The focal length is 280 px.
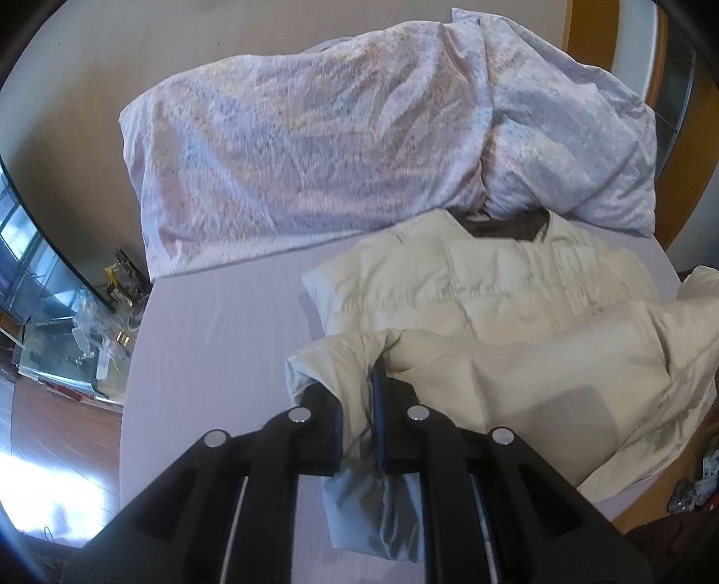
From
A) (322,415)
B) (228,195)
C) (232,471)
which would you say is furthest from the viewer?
(228,195)

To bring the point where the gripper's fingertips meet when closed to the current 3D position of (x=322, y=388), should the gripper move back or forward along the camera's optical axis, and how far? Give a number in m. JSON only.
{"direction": "back", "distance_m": 0.034}

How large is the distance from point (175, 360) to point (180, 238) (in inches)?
7.84

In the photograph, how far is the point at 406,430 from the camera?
75mm

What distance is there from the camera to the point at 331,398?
0.091 meters

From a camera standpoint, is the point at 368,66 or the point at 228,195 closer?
the point at 368,66

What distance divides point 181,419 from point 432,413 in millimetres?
312

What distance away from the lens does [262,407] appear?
0.874 feet

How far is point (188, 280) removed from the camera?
0.375 meters

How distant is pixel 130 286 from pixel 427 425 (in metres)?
0.932

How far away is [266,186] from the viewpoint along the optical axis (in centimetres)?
34.4

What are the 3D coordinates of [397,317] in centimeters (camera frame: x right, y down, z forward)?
(3.7, 2.2, 25.5)

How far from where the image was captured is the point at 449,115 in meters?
0.322

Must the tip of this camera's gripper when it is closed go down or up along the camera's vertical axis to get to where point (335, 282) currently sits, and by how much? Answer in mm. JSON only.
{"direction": "up", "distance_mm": 47}

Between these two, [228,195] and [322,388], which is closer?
[322,388]

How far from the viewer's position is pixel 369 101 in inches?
11.63

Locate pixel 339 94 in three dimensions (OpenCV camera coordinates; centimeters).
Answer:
(-2.3, -25.3, 28.4)

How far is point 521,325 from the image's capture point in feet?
0.778

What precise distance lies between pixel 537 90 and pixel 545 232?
240 mm

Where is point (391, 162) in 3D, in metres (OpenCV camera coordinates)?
(0.045, -0.176, 0.339)

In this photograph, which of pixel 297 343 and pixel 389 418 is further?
pixel 297 343

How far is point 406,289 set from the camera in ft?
0.888

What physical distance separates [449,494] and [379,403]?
42mm

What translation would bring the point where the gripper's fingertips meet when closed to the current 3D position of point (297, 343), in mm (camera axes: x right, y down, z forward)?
(-69, 23, 180)

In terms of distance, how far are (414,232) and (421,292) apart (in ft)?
0.405

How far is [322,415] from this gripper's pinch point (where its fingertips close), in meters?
0.050

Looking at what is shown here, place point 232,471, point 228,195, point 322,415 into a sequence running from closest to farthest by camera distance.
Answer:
point 232,471 → point 322,415 → point 228,195
